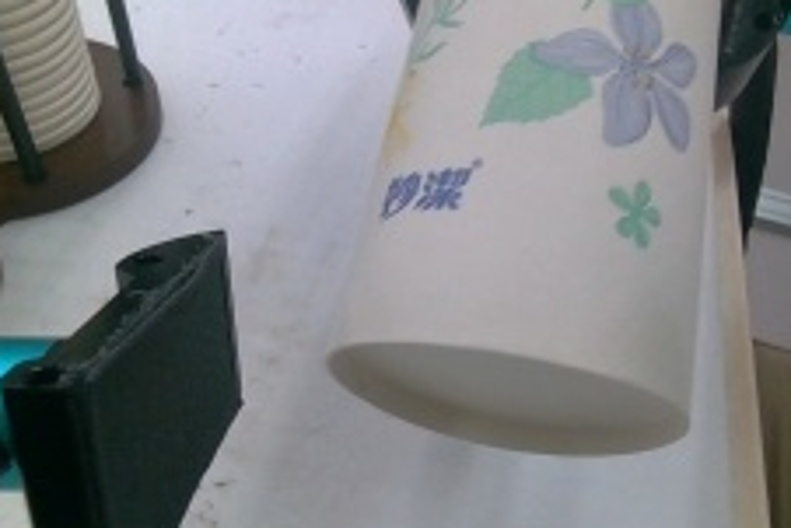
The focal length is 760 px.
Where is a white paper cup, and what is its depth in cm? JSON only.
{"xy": [519, 302], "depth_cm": 9.4}
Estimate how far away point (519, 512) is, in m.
0.211
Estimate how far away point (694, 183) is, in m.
0.112
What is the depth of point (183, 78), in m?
0.346
